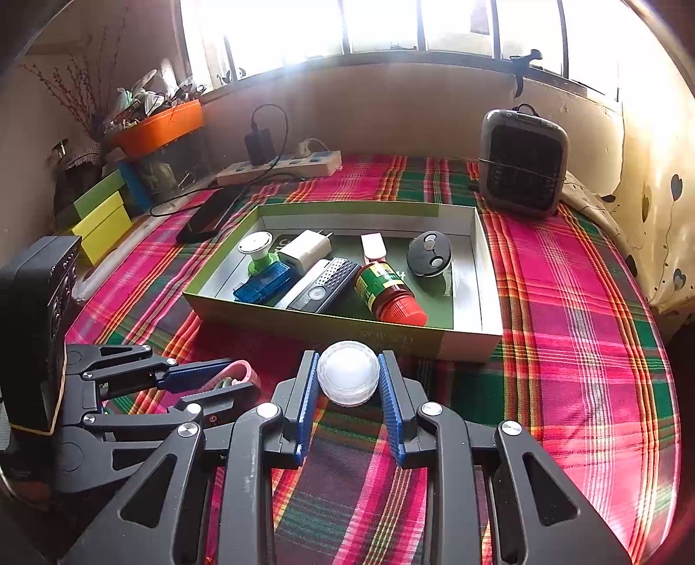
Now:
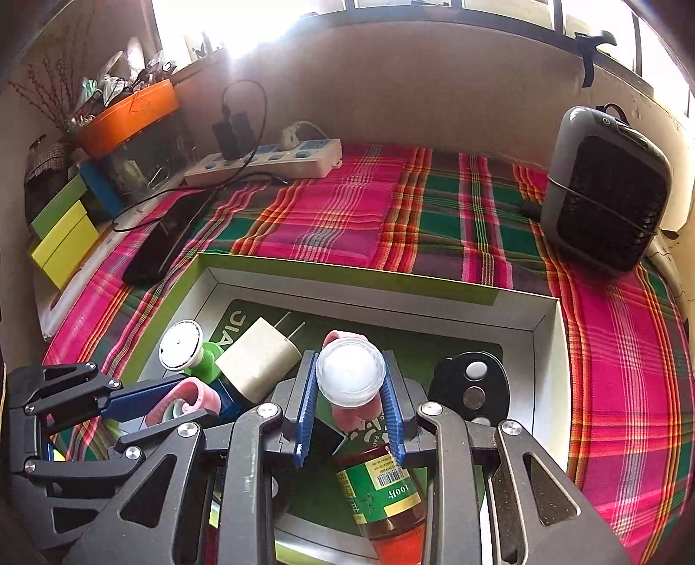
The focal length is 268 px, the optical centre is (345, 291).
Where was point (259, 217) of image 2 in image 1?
[288, 197]
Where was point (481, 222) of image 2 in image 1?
[438, 194]
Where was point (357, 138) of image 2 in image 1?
[354, 149]
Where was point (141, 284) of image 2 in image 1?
[195, 240]
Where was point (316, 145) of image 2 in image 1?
[323, 154]
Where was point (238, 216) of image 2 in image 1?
[271, 198]
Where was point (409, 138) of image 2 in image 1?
[390, 150]
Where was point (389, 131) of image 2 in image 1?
[375, 145]
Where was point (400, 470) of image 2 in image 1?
[394, 269]
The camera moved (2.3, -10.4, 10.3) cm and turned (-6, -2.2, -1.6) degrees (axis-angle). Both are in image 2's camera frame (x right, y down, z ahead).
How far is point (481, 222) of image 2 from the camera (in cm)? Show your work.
In image 1: (438, 194)
Lens distortion: too large to triangulate
Estimated depth ≈ 21.7 cm
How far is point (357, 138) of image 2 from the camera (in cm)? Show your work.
In image 1: (354, 149)
Lens distortion: too large to triangulate
Estimated depth ≈ 35.5 cm
